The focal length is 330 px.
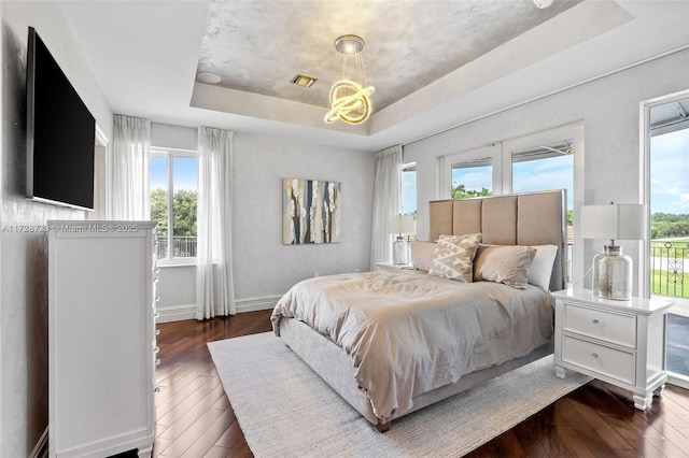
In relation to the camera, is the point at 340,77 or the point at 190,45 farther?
the point at 340,77

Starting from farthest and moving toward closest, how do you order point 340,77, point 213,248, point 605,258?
point 213,248
point 340,77
point 605,258

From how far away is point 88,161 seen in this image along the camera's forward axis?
95.7 inches

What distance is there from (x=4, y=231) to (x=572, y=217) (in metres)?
4.07

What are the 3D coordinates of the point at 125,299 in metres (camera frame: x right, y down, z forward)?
(-1.17, 0.38, 1.77)

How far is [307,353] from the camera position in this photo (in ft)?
9.02

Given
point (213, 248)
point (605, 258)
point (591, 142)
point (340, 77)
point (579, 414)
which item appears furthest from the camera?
point (213, 248)

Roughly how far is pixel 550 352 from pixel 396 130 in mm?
3172

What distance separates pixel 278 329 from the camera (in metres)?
3.37

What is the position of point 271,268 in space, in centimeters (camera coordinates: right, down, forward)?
(-111, 60, 507)

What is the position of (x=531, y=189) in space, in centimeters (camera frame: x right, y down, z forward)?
(205, -43, 366)

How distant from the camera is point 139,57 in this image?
2.66 m

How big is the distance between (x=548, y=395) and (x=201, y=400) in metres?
2.51

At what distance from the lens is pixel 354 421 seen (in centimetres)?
209

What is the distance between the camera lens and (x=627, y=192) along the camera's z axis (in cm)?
280

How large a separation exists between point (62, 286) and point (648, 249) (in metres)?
4.05

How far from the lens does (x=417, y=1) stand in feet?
7.89

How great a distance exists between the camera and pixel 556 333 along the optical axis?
8.95 feet

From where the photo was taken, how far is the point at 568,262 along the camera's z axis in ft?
10.6

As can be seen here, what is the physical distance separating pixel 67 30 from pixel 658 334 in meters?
4.57

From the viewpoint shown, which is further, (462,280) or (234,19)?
(462,280)

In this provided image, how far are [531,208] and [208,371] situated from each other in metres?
3.43

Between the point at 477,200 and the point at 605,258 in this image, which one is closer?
the point at 605,258
